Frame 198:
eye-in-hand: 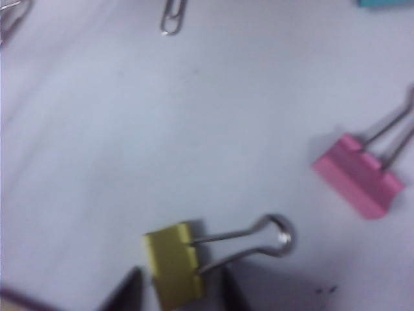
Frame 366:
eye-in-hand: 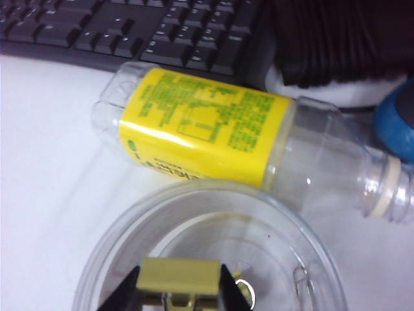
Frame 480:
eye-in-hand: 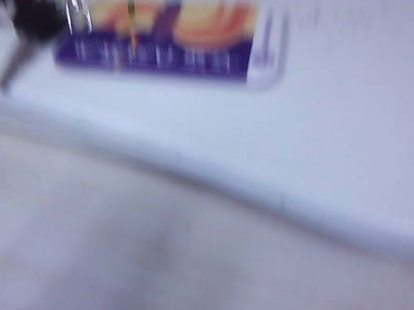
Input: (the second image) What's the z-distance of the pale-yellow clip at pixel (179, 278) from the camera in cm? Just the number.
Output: 8.5
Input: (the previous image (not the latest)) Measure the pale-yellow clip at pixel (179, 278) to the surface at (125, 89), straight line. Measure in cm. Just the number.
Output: 11.8
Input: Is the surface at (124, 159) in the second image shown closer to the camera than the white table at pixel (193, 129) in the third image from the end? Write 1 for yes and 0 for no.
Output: 0
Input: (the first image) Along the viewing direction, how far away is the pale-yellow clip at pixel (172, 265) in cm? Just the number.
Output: 10.2
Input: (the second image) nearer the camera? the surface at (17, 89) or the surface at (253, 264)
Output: surface at (253, 264)
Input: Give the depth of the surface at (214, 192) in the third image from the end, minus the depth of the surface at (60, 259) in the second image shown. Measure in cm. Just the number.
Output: -8.0
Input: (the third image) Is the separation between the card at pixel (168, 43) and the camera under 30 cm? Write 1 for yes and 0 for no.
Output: 1
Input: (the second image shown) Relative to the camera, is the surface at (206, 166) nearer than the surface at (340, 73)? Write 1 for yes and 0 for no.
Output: 1
